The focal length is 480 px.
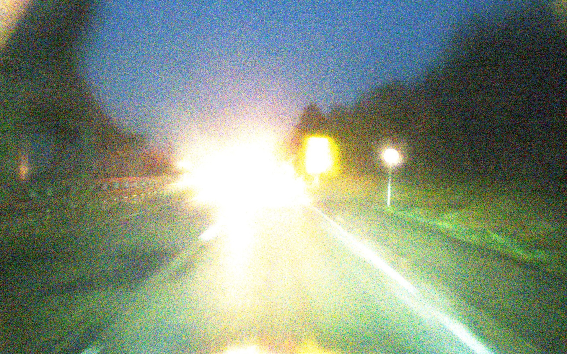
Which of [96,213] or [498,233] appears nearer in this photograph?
[498,233]

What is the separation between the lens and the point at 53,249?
9.65 metres

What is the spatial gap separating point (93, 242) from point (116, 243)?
0.51m

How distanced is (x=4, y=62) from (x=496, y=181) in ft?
56.7

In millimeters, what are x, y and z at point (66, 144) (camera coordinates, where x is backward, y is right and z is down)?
(-45580, -21180, -2706)

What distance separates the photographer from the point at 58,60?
59.6ft

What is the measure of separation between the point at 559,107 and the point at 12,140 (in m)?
17.8

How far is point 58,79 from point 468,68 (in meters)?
18.4

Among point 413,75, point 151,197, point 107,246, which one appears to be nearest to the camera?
point 107,246

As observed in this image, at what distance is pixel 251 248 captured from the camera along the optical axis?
385 inches

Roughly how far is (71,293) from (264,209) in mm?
13159

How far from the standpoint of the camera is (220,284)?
6627mm

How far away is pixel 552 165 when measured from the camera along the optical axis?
623 inches

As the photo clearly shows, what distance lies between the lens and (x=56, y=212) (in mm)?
13261

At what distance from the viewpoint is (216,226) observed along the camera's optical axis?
44.6 ft

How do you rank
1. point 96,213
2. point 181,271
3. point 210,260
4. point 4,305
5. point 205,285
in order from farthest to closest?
point 96,213, point 210,260, point 181,271, point 205,285, point 4,305

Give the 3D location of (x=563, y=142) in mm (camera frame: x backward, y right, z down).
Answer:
(-14852, 8564, -929)

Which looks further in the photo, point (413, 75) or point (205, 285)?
point (413, 75)

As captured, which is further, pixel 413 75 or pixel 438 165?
pixel 438 165

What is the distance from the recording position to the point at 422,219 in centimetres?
1592

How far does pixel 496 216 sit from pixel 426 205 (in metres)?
7.48

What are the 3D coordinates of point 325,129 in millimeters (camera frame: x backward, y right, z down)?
(-56380, 4477, -4997)

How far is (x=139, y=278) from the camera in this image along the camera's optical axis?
7073mm
